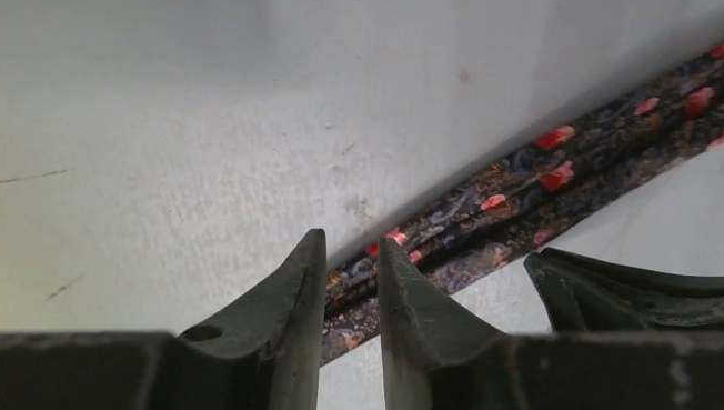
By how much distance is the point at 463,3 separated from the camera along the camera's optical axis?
0.571 ft

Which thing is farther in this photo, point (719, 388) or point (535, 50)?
point (535, 50)

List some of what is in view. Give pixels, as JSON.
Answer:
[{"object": "tie", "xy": [571, 160]}]

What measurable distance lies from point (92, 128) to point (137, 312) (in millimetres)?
85

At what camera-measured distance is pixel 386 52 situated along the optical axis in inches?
6.87

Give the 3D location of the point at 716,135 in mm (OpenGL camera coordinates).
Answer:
(186, 37, -248)

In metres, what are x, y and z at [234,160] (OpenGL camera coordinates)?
(-0.048, 0.017, -0.178)

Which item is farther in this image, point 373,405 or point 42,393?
point 373,405

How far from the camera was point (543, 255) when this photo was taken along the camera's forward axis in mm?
260

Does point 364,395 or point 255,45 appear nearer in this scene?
point 255,45

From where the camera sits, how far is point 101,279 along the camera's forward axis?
18.6 cm

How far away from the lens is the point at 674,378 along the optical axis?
0.033 metres

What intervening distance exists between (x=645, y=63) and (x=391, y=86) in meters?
0.131

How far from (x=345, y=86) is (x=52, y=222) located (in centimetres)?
11.5

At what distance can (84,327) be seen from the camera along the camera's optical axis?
0.642ft

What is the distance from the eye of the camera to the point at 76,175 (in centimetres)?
16.0

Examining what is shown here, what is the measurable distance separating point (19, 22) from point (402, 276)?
0.417ft

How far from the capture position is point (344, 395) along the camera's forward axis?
288mm
